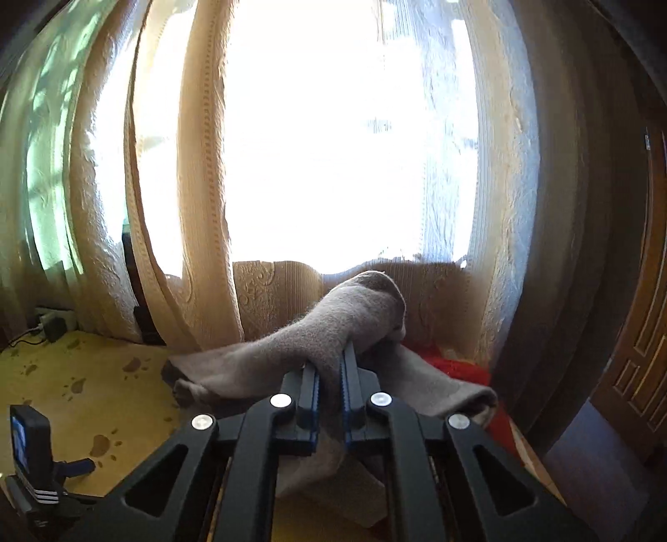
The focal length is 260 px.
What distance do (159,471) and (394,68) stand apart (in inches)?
18.83

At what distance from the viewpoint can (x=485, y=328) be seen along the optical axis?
38.5 centimetres

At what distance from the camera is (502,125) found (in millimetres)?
261

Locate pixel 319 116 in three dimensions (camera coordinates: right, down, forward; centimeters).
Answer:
(-1.4, -24.9, 32.4)

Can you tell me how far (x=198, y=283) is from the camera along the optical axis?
0.336 m

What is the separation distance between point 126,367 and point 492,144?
27.30 inches

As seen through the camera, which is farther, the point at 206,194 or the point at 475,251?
the point at 475,251

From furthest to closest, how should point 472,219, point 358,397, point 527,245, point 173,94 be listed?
point 472,219
point 527,245
point 173,94
point 358,397

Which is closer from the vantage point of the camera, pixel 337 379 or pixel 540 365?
pixel 337 379

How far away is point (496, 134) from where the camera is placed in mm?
278

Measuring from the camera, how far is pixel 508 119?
246 mm

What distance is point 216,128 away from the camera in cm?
25.1

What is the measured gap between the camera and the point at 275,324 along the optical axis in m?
0.441

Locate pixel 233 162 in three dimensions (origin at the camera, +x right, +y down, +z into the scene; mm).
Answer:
(-145, -182, 339)

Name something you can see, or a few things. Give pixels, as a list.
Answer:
- red garment (459, 367)
- brown wooden door (638, 367)

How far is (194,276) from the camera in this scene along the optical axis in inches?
12.97

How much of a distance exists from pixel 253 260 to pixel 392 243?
0.233m

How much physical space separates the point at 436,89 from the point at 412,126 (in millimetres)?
89
